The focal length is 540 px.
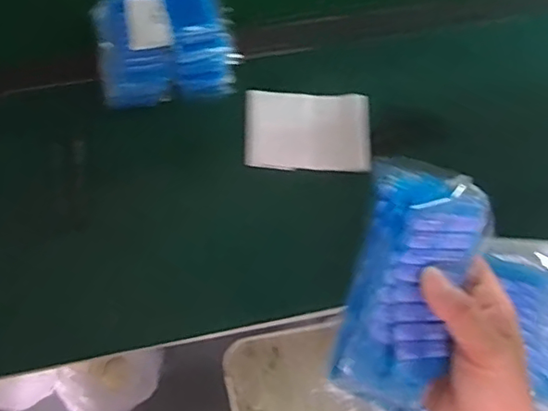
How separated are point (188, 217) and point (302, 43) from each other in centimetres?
29.9

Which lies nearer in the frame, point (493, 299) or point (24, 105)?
point (493, 299)

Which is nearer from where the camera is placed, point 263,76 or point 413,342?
point 413,342

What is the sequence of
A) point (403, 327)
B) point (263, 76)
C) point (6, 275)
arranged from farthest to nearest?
1. point (263, 76)
2. point (6, 275)
3. point (403, 327)

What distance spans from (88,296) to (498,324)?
1.463 ft

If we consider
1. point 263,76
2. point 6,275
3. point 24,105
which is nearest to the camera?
point 6,275

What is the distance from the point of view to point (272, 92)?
722 mm

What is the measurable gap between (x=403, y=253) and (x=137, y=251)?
399 millimetres

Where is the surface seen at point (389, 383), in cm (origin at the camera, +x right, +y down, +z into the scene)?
(7.0, 11.0, 35.2)

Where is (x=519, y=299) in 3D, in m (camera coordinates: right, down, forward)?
(0.252, 0.098, 0.613)

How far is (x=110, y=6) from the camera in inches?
26.76

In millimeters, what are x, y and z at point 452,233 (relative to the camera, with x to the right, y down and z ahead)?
(109, 17, 358)

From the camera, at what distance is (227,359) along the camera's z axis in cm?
62.2

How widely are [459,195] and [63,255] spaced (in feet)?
1.504

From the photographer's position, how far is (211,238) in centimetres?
68.3

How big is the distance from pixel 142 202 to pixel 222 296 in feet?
0.509

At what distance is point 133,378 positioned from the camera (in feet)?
3.536

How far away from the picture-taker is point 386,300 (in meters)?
0.349

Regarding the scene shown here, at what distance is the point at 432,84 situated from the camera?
2.709ft

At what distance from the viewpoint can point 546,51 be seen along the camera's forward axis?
832mm

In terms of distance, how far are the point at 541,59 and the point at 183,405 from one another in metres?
0.998

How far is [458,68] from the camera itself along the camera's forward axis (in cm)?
83.6

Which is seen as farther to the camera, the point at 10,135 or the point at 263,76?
the point at 263,76
